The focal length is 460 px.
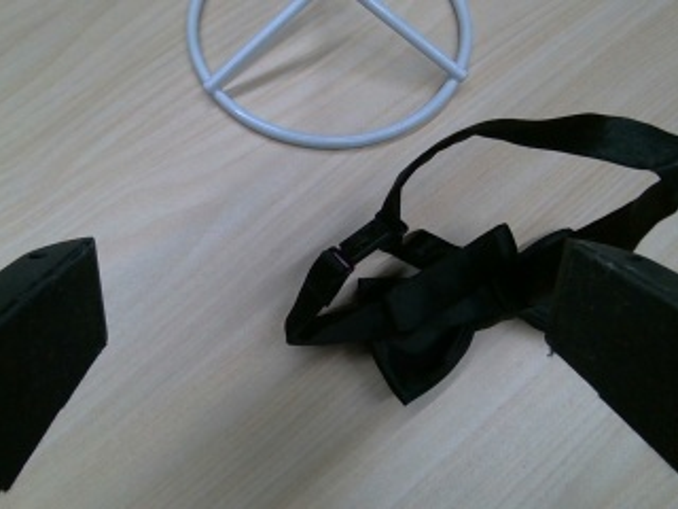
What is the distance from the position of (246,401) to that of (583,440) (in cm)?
12.5

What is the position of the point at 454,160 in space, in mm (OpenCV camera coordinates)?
(51, -42, 210)

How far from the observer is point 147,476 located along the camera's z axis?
0.16 m

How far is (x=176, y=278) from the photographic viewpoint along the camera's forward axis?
18.1cm

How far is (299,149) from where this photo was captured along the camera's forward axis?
0.20 metres

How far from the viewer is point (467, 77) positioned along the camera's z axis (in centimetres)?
22.5

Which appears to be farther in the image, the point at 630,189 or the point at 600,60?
the point at 600,60

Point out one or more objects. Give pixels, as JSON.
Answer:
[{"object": "black bow tie", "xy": [435, 312]}]

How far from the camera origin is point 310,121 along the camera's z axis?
20.9 centimetres

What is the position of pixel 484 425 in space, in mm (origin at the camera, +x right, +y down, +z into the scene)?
(53, 63, 175)

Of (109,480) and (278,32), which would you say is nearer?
(109,480)

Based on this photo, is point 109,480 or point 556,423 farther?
point 556,423

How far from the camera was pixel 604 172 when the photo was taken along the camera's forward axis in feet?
0.70

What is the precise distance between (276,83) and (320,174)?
0.170ft

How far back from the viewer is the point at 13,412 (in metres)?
0.06

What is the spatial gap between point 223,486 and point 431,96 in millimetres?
187

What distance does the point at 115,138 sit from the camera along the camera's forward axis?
0.20 m

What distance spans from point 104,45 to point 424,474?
0.777 feet
